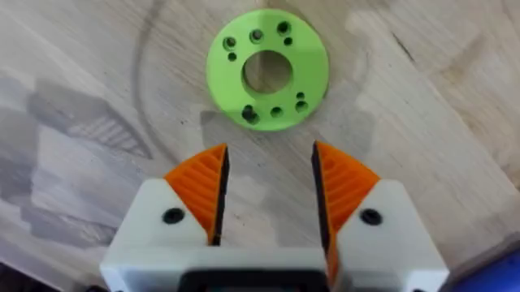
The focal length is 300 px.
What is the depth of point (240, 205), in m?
0.292
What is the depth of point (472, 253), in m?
0.320
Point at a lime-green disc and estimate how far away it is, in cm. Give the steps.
Location: (266, 112)
Edges: (206, 69), (328, 69)
Apparent span = 328 − 206 = 122 px
Physical span ≈ 8.7 cm
Depth = focal length × physical span ÷ apparent span = 300 × 8.7 ÷ 122 = 21.4 cm
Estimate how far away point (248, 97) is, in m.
0.220
